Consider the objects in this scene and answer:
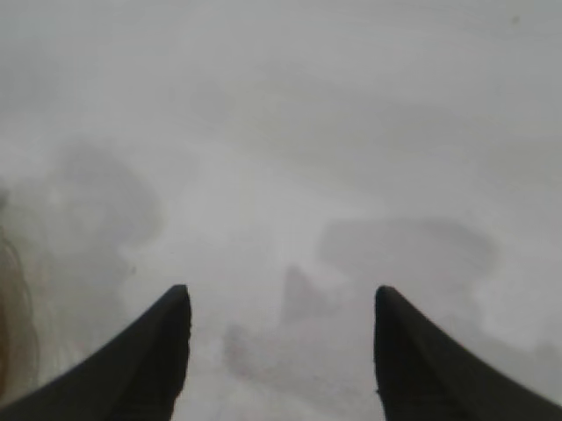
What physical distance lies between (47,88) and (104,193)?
9.4 centimetres

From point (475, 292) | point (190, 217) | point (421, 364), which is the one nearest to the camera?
point (421, 364)

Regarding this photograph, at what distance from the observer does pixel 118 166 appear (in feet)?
0.922

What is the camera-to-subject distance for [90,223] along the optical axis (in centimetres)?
27.8

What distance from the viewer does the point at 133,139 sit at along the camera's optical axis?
11.13 inches

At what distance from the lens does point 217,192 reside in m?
0.260

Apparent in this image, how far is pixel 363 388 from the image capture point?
0.713 ft

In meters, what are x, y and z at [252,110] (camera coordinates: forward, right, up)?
(0.265, -0.019, 0.054)

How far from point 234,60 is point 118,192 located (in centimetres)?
10.8

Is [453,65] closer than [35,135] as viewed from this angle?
Yes

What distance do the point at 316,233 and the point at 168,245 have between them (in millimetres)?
87

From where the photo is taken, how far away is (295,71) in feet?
0.863

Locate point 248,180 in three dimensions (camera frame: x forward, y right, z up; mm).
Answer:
(256, -20, 12)

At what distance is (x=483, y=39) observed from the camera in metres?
0.237

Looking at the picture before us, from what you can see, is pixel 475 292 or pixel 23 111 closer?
pixel 475 292

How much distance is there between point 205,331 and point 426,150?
151mm

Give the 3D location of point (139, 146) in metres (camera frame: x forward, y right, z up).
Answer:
(0.280, -0.090, 0.034)

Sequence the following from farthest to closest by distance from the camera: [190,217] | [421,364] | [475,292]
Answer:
[190,217], [475,292], [421,364]

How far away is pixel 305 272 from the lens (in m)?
0.236

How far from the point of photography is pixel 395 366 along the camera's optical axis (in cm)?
10.3

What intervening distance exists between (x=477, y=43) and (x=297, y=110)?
100 mm

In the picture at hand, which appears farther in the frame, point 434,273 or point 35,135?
point 35,135

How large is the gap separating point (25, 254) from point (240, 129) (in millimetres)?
158
